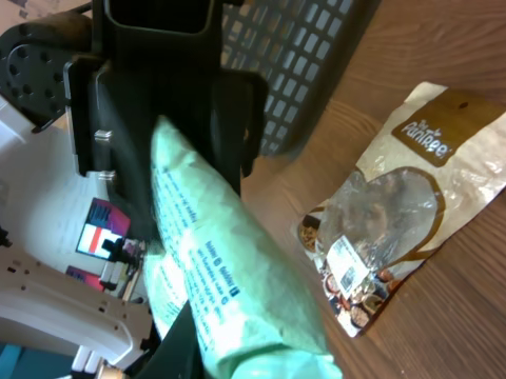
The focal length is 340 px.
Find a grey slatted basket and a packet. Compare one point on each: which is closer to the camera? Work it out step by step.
Grey slatted basket: at (292, 38), depth ≈ 51.0 cm
Packet: at (453, 145), depth ≈ 27.2 cm
Compare the depths: 27.2 < 51.0
Closer to the camera: packet
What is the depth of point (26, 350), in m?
3.012
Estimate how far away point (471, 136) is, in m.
0.265
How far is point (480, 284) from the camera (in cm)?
23.5
